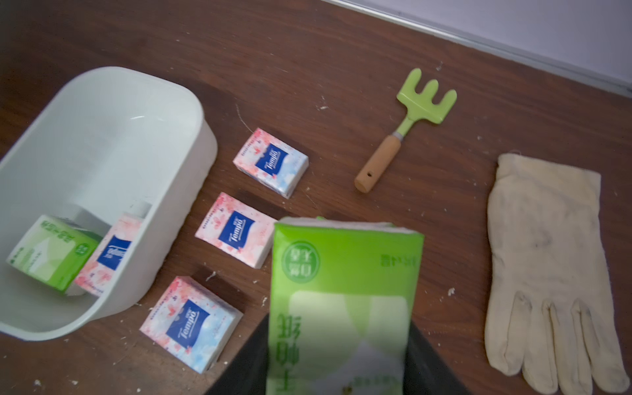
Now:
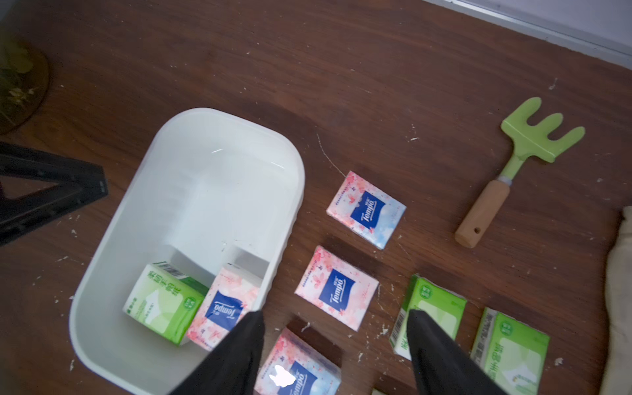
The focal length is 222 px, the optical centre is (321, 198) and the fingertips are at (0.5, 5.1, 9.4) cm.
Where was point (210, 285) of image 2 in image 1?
[107, 231]
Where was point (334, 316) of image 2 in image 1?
[232, 255]
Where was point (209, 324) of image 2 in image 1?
[99, 268]
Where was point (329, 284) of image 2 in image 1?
[229, 225]
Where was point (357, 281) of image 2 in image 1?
[256, 220]
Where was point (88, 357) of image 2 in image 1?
out of view
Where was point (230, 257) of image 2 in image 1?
[138, 211]
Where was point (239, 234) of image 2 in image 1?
[147, 190]
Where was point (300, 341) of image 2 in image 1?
[199, 286]
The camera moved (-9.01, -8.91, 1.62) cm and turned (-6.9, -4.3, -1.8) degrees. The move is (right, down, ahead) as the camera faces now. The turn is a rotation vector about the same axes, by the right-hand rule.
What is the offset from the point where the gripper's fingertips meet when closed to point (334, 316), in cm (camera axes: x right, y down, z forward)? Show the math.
Same point in image 1: (232, 255)
Lens distortion: small
Without the rotation = (232, 255) rotated by (6.9, 4.3, 1.8) degrees = (251, 224)
Shift in y = 224 - 316 = -92 px
Pixels from centre = 224 - 198 = 26 px
Depth = (focal length * move down - pixels from centre * move ahead) / shift = (222 * (-8.91) - 26 * 1.62) / (-92) = (-1978.02 - 42.12) / (-92) = -2020.14 / (-92) = 22.0 cm
Right of the camera ~ 1.3 cm
Down from the camera ~ 10.9 cm
Offset = (right, down, depth) - fingertips = (1.3, 10.9, 22.0) - (0.5, 5.1, 9.4) = (0.8, 5.8, 12.6) cm
Between the fingers? no
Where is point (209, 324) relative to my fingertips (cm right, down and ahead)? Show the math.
Same point in image 1: (99, 268)
Lens distortion: small
Without the rotation = (99, 268) rotated by (6.9, 4.3, 1.8) degrees = (134, 230)
Shift in y = 230 - 324 = -94 px
Pixels from centre = 230 - 198 = 32 px
Depth = (focal length * move down - pixels from centre * move ahead) / shift = (222 * (-8.91) - 32 * 1.62) / (-94) = (-1978.02 - 51.84) / (-94) = -2029.86 / (-94) = 21.6 cm
Right of the camera ~ -11.0 cm
Down from the camera ~ 11.5 cm
Offset = (right, down, depth) - fingertips = (-11.0, 11.5, 21.6) - (0.5, 5.1, 9.4) = (-11.5, 6.4, 12.2) cm
Between the fingers? no
